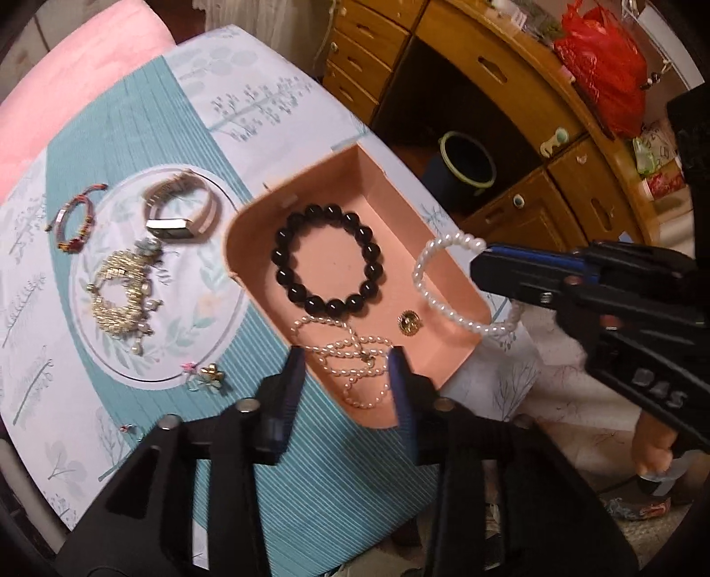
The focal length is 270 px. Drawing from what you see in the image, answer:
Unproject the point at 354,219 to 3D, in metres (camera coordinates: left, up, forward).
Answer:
(-0.005, 0.048, 0.217)

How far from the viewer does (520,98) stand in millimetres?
429

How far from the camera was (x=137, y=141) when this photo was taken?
0.20 metres

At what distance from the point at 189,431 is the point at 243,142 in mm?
249

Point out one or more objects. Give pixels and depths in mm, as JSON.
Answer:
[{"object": "open salmon-pink cardboard box", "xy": [453, 275], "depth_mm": 203}]

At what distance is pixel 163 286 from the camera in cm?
18.8

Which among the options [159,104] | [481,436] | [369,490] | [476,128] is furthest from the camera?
[476,128]

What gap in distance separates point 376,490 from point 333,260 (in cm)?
20.6

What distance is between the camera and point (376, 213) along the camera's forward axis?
0.24m

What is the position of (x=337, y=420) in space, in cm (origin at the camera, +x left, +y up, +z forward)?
(0.9, -11.1, 19.5)

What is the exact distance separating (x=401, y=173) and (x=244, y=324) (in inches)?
7.88

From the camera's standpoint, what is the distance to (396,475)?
192 millimetres

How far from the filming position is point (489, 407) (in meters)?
0.22

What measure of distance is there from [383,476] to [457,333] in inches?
5.62

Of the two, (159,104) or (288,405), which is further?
(159,104)

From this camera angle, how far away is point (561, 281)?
0.265 feet

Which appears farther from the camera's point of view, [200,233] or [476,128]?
[476,128]

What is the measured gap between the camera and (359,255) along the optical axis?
224mm
